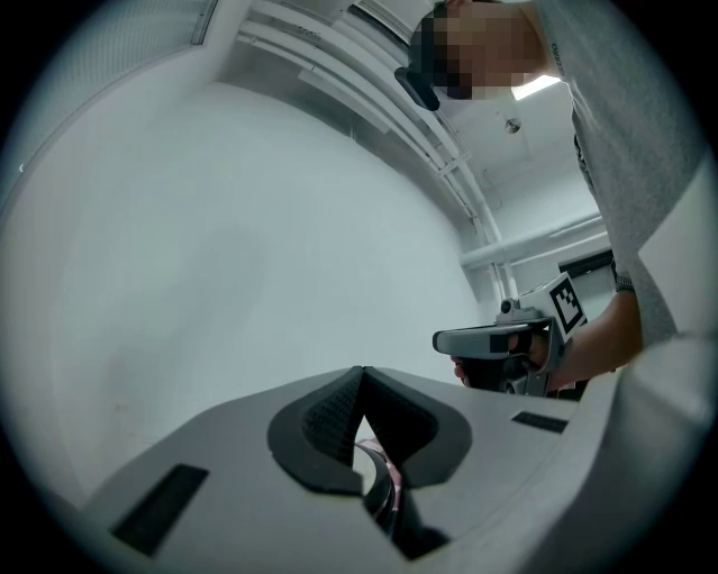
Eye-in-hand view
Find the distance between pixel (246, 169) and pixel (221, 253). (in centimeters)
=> approx. 39.2 cm
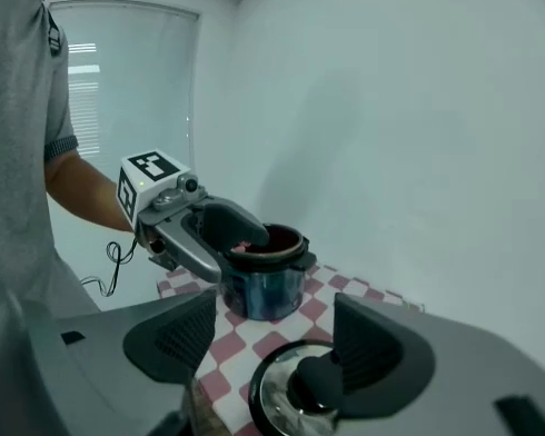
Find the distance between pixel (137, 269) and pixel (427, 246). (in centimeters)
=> approx. 145.1 cm
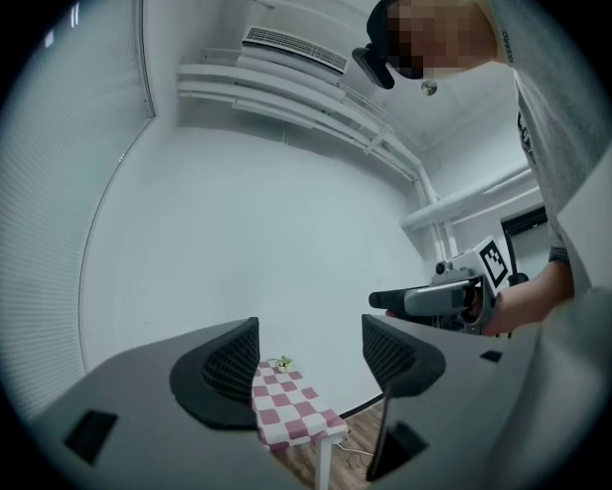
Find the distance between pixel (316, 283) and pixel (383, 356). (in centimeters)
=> approx. 105.6 cm
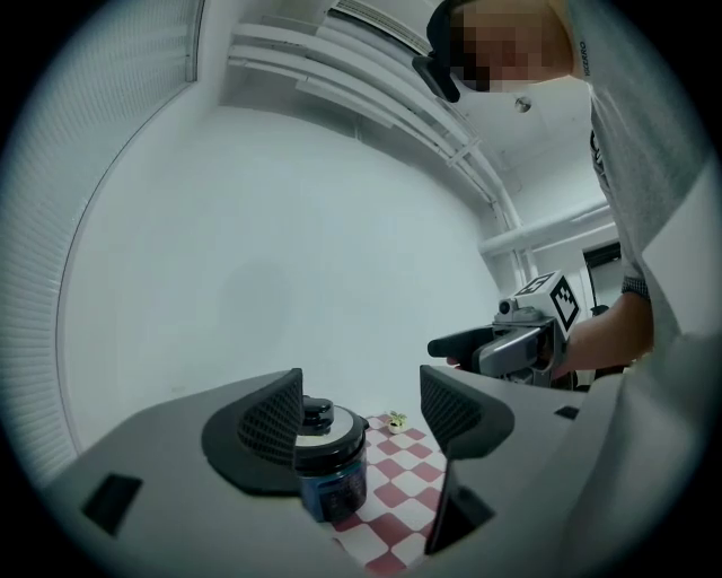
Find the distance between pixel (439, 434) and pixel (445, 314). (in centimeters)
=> approx. 122.5 cm
